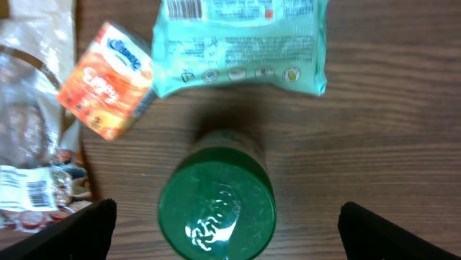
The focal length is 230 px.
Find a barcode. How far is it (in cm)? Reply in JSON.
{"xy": [36, 187], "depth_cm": 18.9}
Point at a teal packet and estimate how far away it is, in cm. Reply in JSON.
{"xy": [227, 42], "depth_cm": 16.2}
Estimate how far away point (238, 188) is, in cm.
10.8
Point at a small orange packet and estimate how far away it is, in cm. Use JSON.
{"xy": [106, 94], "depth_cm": 17.5}
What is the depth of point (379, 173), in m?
0.201
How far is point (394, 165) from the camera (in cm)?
19.9
